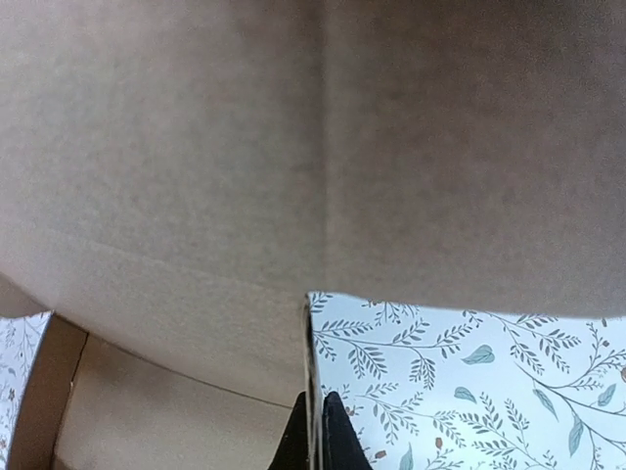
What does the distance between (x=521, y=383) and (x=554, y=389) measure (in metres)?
0.036

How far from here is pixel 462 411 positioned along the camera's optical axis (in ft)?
0.792

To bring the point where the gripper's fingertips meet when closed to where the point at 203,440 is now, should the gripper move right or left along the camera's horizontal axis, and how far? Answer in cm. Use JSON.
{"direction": "left", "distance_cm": 9.5}

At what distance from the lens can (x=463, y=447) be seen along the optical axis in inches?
8.77

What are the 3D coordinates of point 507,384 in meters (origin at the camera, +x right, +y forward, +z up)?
(0.173, 0.245, -0.136)

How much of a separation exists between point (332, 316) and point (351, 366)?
5.4 centimetres

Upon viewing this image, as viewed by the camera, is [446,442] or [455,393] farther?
[455,393]

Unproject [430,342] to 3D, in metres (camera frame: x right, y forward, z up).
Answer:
(0.107, 0.284, -0.101)

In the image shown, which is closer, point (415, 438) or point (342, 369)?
point (415, 438)

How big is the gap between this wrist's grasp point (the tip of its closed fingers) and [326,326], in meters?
0.223

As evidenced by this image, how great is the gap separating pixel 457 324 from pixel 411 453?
0.415 feet

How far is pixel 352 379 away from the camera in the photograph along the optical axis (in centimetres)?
27.8

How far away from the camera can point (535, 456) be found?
200 millimetres

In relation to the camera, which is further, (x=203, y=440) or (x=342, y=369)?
(x=342, y=369)

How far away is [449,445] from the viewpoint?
0.744 feet

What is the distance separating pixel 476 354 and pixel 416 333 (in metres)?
0.062

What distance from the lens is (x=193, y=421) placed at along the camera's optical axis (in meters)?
0.244

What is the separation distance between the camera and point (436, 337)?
28.6 cm

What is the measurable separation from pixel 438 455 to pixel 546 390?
0.117 m

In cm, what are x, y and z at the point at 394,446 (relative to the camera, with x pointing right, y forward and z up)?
(6.7, 23.6, -17.9)

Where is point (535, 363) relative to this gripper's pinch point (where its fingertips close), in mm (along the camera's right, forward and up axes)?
(205, 155, -69)

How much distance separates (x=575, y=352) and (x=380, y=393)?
200 mm

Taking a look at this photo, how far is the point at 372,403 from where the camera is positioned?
26.2cm

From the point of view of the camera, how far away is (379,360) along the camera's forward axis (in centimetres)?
28.4
